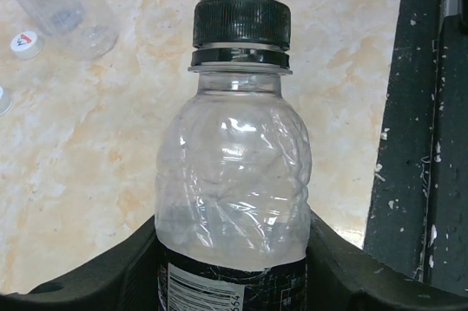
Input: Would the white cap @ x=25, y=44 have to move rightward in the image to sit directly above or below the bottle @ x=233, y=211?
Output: Yes
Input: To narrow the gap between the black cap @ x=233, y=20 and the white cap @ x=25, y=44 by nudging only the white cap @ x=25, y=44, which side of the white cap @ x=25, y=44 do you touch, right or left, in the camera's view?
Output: Left
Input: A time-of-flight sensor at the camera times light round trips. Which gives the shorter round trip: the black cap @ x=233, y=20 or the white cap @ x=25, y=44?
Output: The black cap
